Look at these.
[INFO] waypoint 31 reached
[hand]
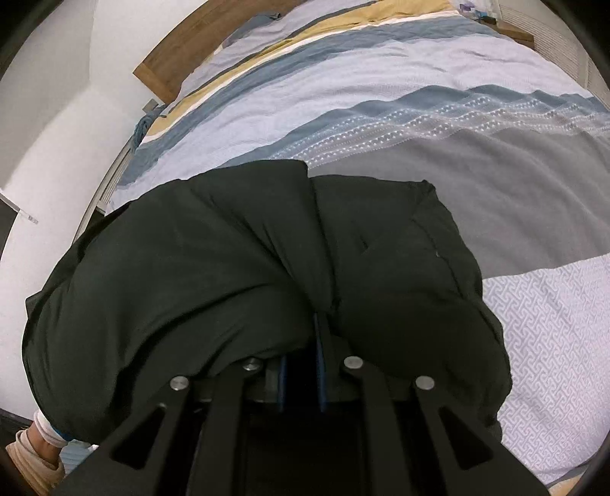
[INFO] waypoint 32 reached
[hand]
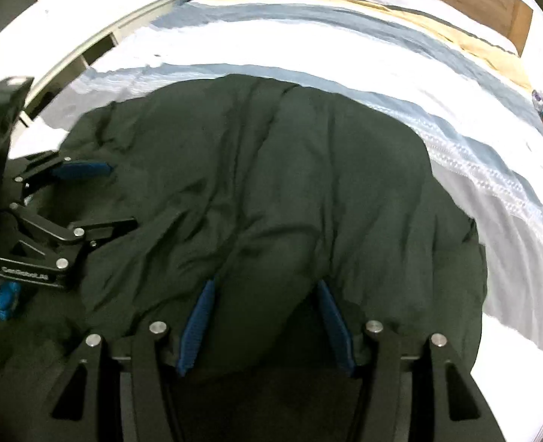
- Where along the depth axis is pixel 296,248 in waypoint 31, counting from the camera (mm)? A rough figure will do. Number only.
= 131
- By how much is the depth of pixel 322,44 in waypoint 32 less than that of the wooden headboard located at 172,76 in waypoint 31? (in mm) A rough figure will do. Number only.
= 627
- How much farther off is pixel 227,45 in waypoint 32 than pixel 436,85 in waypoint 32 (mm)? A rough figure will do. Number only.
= 109
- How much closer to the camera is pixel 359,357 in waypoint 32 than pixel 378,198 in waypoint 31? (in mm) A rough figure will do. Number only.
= 85
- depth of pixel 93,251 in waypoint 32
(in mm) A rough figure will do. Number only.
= 118
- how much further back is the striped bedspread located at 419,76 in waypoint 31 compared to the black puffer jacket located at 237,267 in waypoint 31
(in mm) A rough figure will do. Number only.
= 128
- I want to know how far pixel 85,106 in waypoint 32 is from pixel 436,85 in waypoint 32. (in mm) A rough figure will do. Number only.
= 809
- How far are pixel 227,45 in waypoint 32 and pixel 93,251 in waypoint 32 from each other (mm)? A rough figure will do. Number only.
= 529
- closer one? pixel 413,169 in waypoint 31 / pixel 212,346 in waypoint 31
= pixel 212,346 in waypoint 31
